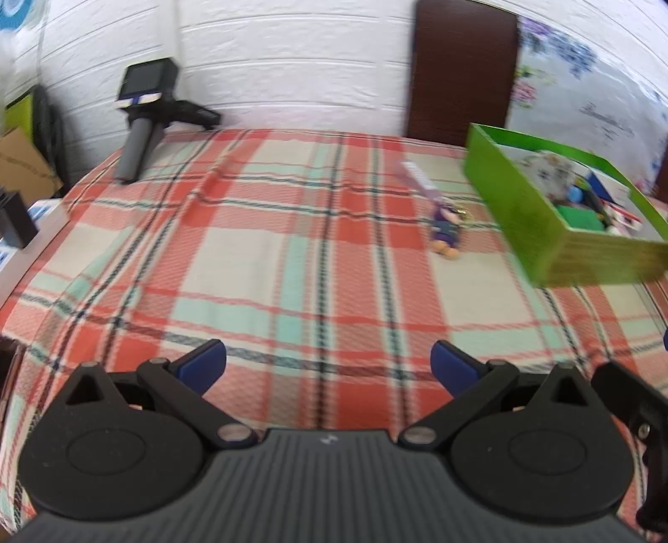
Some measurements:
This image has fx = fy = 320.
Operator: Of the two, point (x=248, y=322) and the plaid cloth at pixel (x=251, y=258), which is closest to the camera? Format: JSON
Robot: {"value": "point (x=248, y=322)"}
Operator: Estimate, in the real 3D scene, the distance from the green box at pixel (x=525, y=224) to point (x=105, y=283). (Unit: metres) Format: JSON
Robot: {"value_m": 0.374}
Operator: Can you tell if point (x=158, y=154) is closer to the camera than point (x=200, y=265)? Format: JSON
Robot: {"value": false}
